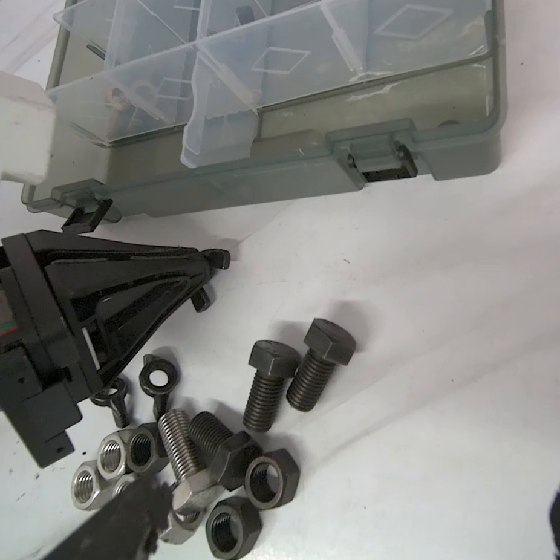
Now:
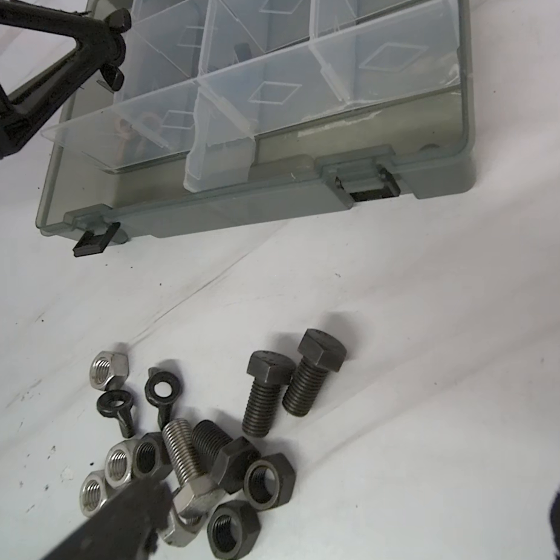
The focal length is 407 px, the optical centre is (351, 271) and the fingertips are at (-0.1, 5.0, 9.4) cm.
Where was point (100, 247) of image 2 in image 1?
[90, 226]
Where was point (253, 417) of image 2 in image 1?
[254, 411]
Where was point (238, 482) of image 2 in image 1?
[238, 478]
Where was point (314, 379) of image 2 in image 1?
[321, 372]
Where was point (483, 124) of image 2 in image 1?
[512, 98]
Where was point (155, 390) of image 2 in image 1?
[151, 378]
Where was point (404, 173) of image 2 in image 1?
[424, 152]
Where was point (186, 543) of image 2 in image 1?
[183, 540]
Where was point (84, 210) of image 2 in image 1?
[74, 185]
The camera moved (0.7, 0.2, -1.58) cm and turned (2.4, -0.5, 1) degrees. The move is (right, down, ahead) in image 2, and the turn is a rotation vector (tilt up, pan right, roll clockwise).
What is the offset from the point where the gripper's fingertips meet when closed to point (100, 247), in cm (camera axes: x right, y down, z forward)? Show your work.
Match in image 1: (90, 226)
Lens distortion: small
Corrected for the turn = (90, 226) rotated by (-2.4, 0.5, -1) degrees = (95, 248)
Disparity in x = 95 - 100 = -5 px, too small to triangulate
Estimated depth ≈ 25.6 cm
Right of the camera = (x - centre x) · depth / focal length = (100 - 351) · 25.6 / 407 = -15.8 cm
Down from the camera = (y - centre y) · depth / focal length = (247 - 271) · 25.6 / 407 = -1.5 cm
From the fingertips = (right, down, depth) - fingertips = (-15.8, -1.5, 25.6) - (-0.1, 5.0, 9.4) = (-15.7, -6.5, 16.2) cm
Would closing now pinch that exact spot? no
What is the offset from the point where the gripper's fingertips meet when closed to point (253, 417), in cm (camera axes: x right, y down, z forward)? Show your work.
Match in image 1: (254, 411)
Lens distortion: small
Corrected for the turn = (254, 411) rotated by (-2.4, 0.5, -1) degrees = (259, 432)
Disparity in y = 432 - 417 = 15 px
Pixels from centre = 432 - 271 = 161 px
Depth = (focal length · move down - pixels from centre · move ahead) / disparity = (407 · 0.2 - 161 · (-1.58)) / 15 = (81.4 - (-254.38)) / 15 = 335.78 / 15 = 22.4 cm
Right of the camera ≈ -5.4 cm
Down from the camera ≈ 7.5 cm
From the fingertips = (right, down, depth) - fingertips = (-5.4, 7.5, 22.4) - (-0.1, 5.0, 9.4) = (-5.3, 2.5, 13.0) cm
Would closing now pinch that exact spot? no
